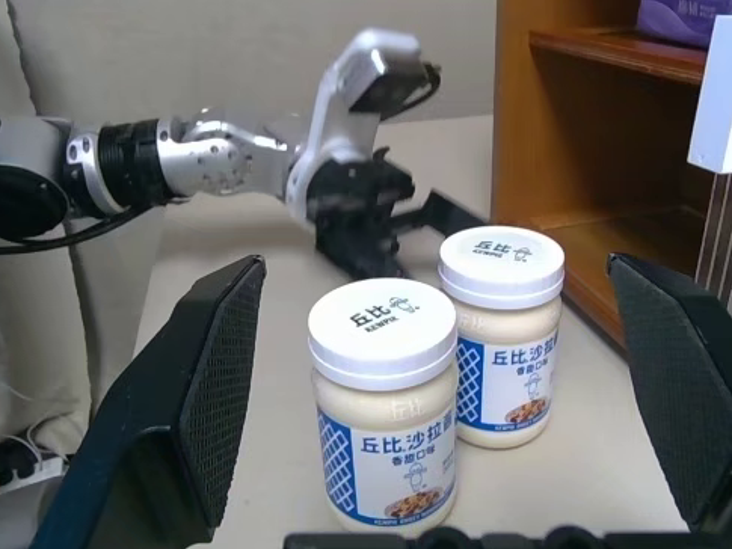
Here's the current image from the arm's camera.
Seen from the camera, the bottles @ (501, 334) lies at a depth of 9.7 in.
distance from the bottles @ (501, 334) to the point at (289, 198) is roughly 7.2 in
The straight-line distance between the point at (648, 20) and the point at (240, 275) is 12.1 in.
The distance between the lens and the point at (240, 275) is 3.9 in.
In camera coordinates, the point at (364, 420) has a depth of 8.1 in.
